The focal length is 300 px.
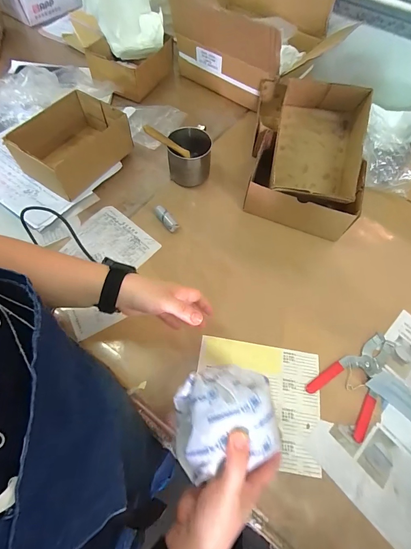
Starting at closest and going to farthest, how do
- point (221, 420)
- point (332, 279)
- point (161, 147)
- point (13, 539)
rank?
1. point (13, 539)
2. point (221, 420)
3. point (332, 279)
4. point (161, 147)

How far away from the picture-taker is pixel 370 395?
485 mm

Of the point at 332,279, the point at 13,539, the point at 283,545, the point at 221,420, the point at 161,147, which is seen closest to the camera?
the point at 13,539

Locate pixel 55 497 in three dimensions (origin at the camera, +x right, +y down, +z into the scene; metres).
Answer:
(-0.088, 0.129, 0.197)

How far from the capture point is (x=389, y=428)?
472mm

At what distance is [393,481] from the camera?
0.45 metres

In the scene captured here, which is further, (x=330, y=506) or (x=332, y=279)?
(x=332, y=279)

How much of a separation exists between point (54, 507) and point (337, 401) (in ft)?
1.35

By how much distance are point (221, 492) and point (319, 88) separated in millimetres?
585

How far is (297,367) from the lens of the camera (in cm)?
49.9

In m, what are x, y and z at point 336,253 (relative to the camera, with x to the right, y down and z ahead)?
(0.252, -0.045, 0.578)

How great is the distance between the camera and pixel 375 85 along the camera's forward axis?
727 mm

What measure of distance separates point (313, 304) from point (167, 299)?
29.1 centimetres

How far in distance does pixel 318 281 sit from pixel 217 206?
245 mm

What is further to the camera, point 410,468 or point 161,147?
point 161,147

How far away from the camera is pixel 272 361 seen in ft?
1.65

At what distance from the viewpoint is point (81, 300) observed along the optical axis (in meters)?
0.39

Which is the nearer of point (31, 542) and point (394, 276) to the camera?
point (31, 542)

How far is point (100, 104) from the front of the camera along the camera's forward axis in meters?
0.61

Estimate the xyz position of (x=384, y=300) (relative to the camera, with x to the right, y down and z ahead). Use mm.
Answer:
(325, 43, 553)

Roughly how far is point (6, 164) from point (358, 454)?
823 mm

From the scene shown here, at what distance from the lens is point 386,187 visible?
2.027 ft

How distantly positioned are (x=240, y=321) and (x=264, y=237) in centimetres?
17.5
